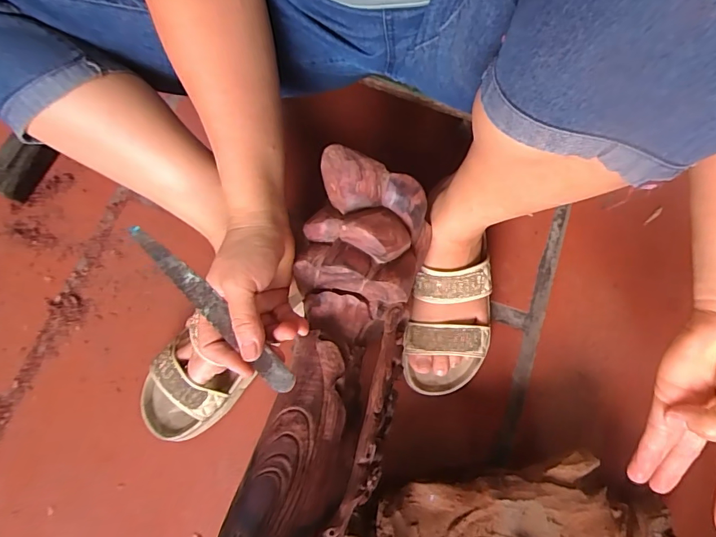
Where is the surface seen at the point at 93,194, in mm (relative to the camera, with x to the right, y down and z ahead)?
(-314, -88, 560)

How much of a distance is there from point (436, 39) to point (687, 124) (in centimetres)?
20.9

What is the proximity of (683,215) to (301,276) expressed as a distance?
454 millimetres

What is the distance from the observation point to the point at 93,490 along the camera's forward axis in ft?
1.533

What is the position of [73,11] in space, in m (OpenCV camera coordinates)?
(-0.227, -0.206, 0.376)

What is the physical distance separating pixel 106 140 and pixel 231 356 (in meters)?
0.212

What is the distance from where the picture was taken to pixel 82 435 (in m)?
0.486

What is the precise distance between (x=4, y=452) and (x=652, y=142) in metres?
0.623

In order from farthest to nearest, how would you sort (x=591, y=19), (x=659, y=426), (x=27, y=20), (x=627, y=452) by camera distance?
(x=627, y=452) → (x=27, y=20) → (x=659, y=426) → (x=591, y=19)

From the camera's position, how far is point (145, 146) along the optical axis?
15.52 inches

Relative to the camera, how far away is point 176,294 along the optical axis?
53.7 cm

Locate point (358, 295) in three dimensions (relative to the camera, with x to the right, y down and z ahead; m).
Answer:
(0.002, 0.024, 0.386)

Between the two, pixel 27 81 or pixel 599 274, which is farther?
pixel 599 274

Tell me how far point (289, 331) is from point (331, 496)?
126mm

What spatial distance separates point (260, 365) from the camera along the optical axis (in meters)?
0.339

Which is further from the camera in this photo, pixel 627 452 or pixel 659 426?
pixel 627 452

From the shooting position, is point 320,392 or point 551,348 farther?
point 551,348

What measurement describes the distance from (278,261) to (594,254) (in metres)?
0.374

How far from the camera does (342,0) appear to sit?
1.107 feet

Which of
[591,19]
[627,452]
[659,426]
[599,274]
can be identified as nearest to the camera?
[591,19]

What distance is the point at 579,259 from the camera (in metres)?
0.501

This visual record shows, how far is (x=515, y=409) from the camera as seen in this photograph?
0.463m

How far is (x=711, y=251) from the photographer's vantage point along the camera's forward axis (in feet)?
0.859
